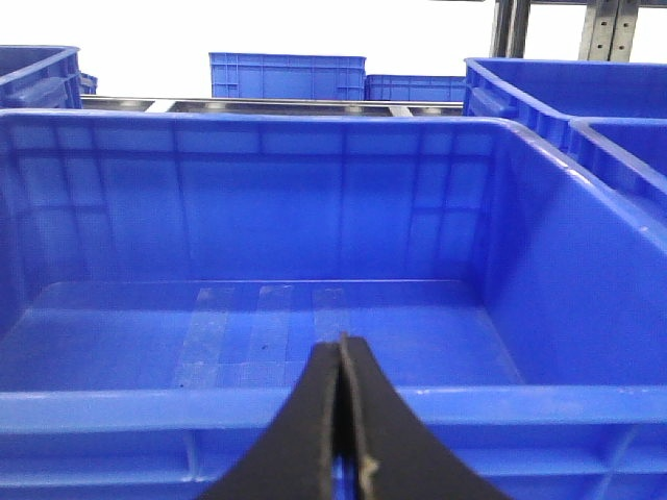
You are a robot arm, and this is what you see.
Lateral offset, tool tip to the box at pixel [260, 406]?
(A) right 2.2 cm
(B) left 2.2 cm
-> B
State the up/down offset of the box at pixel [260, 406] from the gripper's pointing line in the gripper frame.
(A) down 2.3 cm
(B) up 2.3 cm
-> A
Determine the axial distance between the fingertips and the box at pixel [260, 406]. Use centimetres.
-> 1.9 cm
